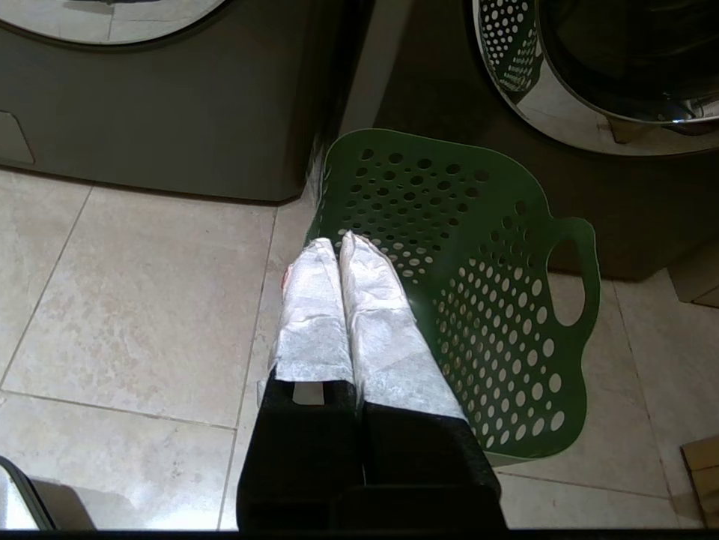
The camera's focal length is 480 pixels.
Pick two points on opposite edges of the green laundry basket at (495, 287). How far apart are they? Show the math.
True span ~ 38.0 cm
Endpoints: (364, 129), (586, 397)
Span in the image = sqrt((586 - 364)**2 + (397 - 129)**2) = 348 px
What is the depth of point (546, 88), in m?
0.580
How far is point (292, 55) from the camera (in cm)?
63.1
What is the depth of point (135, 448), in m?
0.643
